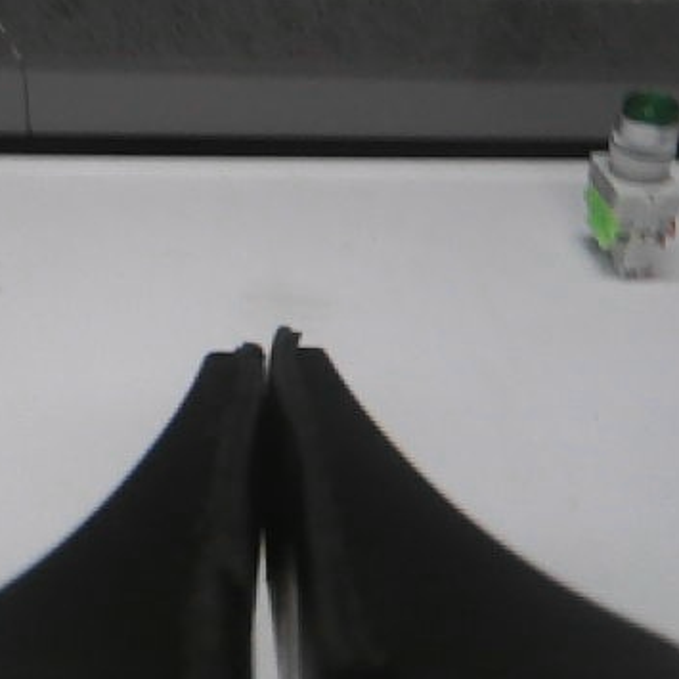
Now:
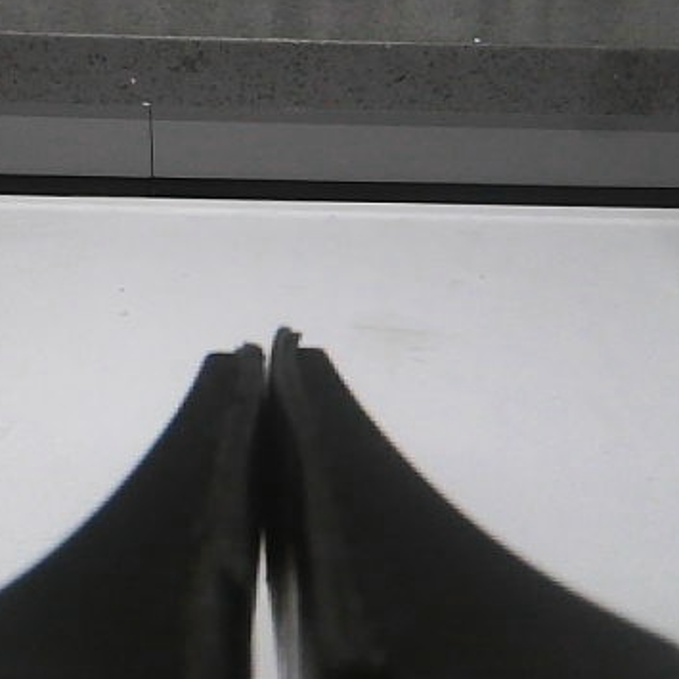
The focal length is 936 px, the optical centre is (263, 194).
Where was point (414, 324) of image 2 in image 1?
[303, 285]
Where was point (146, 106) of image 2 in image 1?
[17, 55]
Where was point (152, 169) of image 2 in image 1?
[25, 124]
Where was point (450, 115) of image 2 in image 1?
[340, 64]
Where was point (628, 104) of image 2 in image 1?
[516, 53]
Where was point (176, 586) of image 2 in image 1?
on the gripper
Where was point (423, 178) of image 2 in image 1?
[313, 129]
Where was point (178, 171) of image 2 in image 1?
[56, 123]
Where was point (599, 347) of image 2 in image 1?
[486, 304]
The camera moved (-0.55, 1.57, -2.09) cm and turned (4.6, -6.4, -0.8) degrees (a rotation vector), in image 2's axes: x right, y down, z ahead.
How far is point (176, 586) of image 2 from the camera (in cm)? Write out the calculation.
Match in image 1: it moves with the camera, so can't triangulate
Depth by eye ≈ 6.7 cm
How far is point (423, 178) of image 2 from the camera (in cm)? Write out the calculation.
Match in image 1: (313, 129)
Lens distortion: small
With the camera's turn undone = (313, 129) rotated by (-4.6, 6.4, 0.8) degrees = (419, 205)
Parallax in y = 205 - 178 = 27 px
Pixels from centre = 205 - 194 = 11 px
Depth = (focal length × move down - pixels from centre × move ahead) / parallax = (936 × 1.57 - 11 × (-2.09)) / 27 = (1469.52 - (-22.99)) / 27 = 1492.51 / 27 = 55.3 cm
